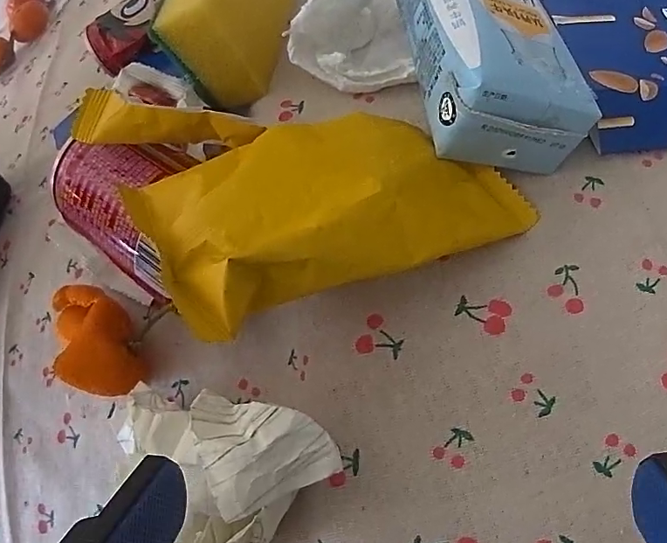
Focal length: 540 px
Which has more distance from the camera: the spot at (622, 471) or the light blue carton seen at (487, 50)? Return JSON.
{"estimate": "light blue carton seen at (487, 50)"}
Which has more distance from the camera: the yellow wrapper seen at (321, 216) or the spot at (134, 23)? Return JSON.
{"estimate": "spot at (134, 23)"}
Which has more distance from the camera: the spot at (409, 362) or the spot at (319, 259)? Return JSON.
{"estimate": "spot at (409, 362)"}
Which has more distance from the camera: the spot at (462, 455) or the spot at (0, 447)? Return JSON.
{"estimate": "spot at (0, 447)"}
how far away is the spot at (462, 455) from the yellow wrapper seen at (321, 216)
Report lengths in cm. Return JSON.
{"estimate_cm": 8.0}
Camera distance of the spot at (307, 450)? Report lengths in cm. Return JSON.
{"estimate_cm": 13.1}
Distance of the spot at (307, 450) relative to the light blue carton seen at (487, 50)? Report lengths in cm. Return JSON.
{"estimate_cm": 12.7}
